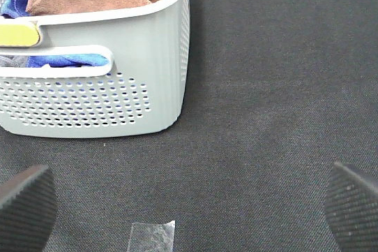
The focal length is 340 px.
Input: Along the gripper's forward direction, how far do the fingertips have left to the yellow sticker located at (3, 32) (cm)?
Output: 17.4
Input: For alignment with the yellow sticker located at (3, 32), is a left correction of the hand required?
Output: Yes.
